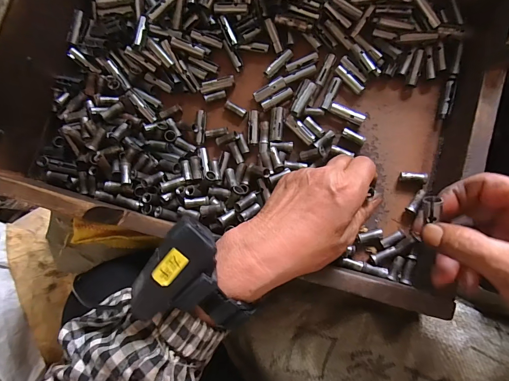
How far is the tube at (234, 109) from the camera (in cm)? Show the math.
Opposite edges: (224, 103), (246, 114)
True span ≈ 2.7 cm
Span in pixels = √((246 - 224)² + (114 - 103)²) = 25 px
Focal length ≈ 320 px
Depth = focal length × true span / span in pixels = 320 × 2.7 / 25 = 34.6 cm
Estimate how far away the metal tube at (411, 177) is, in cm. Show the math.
Opposite edges: (398, 176), (427, 179)
True span ≈ 3.0 cm
Span in pixels = √((427 - 398)² + (179 - 176)²) = 29 px
Depth = focal length × true span / span in pixels = 320 × 3.0 / 29 = 33.1 cm
